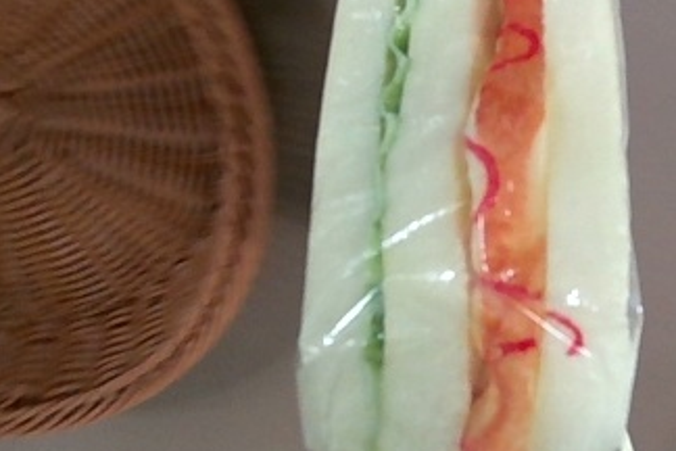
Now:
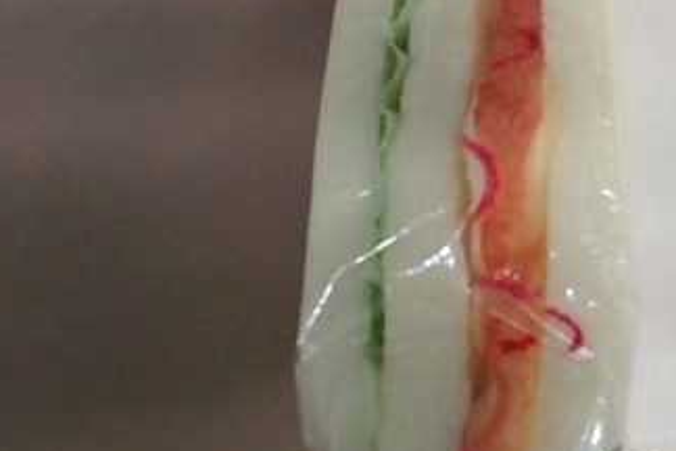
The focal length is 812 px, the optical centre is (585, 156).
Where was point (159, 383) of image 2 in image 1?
hidden
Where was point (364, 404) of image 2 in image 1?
moved
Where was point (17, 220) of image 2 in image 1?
hidden
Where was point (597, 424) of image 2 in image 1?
moved
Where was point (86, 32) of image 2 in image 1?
hidden
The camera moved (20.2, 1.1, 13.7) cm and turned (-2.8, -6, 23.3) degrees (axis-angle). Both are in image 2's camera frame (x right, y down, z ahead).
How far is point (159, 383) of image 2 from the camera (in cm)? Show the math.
Match in image 1: hidden, so can't triangulate
Depth ~ 29.7 cm
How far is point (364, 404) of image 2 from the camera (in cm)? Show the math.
Match in image 1: it moved, so can't triangulate
Depth ~ 10.4 cm
